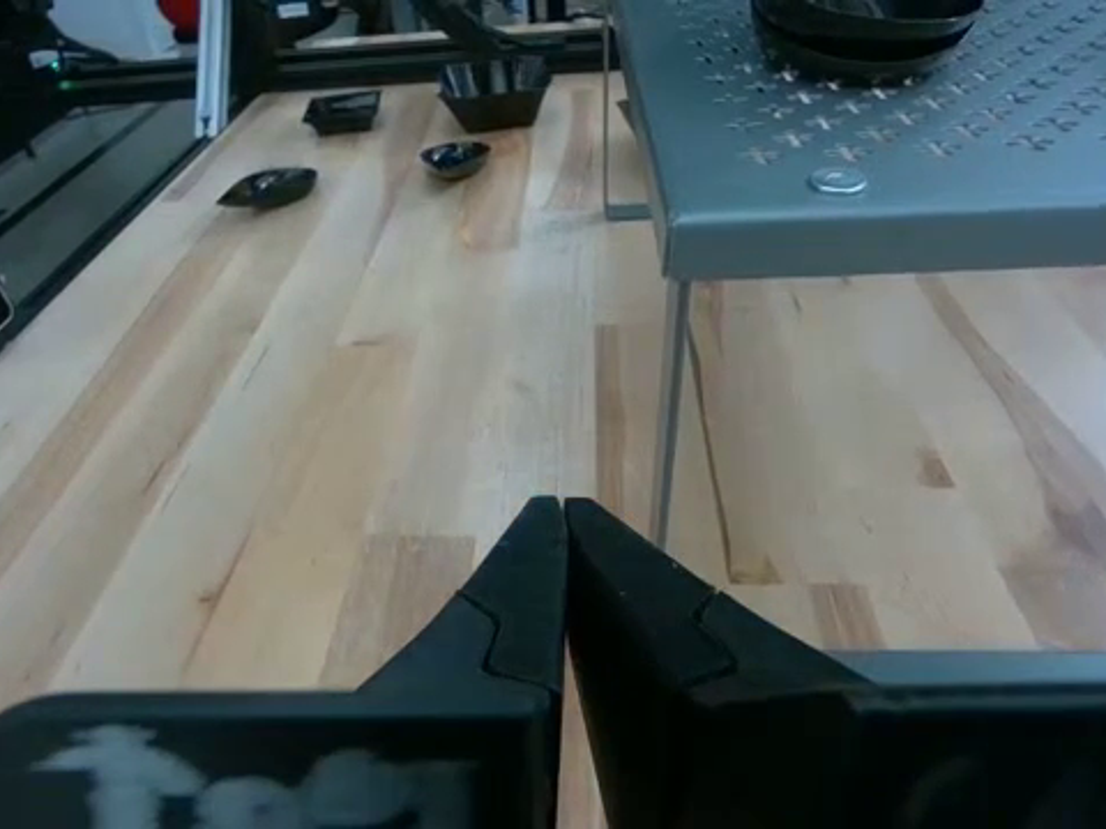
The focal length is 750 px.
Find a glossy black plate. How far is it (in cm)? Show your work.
Pixel: (455, 160)
Edges: (426, 165), (487, 157)
Apparent size = √((487 - 426)² + (165 - 157)²) = 62 px
True size ≈ 4.4 cm
Distance = focal length · true size / apparent size = 750 · 4.4 / 62 = 53.2 cm
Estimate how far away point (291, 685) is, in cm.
23.6
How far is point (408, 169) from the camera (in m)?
0.544
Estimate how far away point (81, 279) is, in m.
0.458
